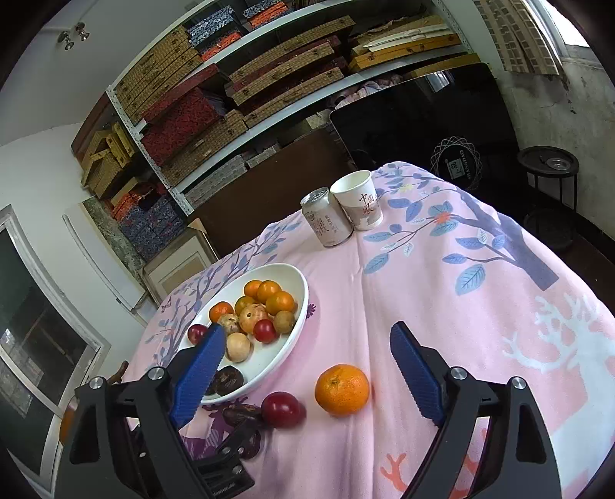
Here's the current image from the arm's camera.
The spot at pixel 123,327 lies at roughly 111.1 cm from the camera.
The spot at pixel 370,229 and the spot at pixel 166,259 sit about 132.9 cm from each other.
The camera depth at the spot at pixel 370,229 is 38.3 cm.
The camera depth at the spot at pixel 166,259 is 127.4 cm.
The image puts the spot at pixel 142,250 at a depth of 139.4 cm.
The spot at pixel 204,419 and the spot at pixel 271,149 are 116.1 cm apart.
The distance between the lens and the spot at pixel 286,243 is 51.3 cm.
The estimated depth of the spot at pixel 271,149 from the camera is 109.8 cm.
